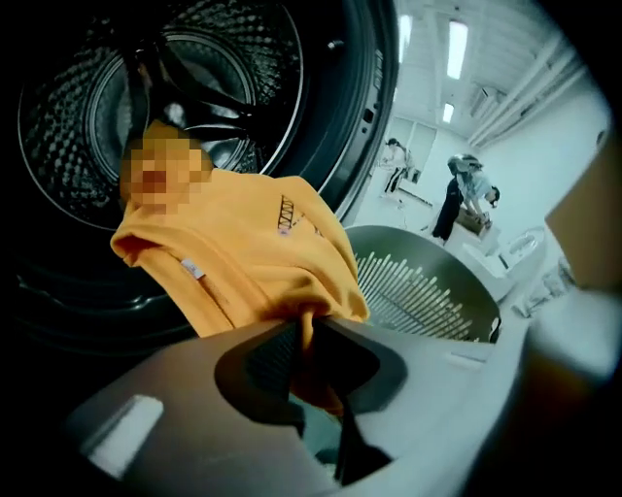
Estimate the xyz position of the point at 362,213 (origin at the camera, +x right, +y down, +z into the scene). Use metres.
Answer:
(0.762, -0.472, 1.936)

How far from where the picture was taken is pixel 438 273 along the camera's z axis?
9.83 inches

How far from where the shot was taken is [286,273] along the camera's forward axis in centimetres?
11.2

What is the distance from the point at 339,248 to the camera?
0.143 meters

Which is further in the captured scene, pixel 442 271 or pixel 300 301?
pixel 442 271

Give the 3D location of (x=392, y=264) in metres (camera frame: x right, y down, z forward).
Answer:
(0.187, 0.039, 0.299)

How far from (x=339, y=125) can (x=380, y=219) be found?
6.630ft

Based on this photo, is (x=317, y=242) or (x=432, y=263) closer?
(x=317, y=242)

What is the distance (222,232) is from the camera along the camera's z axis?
0.111m

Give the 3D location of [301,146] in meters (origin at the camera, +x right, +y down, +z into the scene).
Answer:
(-0.007, -0.124, 0.159)

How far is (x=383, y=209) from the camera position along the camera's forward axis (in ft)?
7.480

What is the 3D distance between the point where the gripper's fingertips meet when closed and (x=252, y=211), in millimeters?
102

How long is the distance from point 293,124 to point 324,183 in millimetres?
99

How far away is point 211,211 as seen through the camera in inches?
4.52

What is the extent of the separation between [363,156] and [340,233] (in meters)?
0.127

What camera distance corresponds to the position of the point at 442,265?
0.791 feet

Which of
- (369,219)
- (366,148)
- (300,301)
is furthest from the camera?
(369,219)

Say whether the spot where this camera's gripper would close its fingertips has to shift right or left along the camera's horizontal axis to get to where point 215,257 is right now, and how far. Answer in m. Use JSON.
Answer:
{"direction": "left", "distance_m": 0.080}

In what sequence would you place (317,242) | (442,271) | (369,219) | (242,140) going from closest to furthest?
(317,242) → (442,271) → (242,140) → (369,219)

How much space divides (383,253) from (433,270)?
0.121 metres

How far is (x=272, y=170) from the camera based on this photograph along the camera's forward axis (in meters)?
0.182

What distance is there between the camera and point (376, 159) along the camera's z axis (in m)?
0.193

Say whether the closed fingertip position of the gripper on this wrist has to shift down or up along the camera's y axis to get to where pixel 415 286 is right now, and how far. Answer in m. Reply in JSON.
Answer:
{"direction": "down", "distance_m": 0.039}

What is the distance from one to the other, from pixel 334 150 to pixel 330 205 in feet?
0.236

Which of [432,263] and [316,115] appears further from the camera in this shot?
[432,263]

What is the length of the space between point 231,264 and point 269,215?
0.052 metres

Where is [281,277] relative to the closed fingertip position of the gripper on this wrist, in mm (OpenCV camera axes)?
(-28, -30, 0)
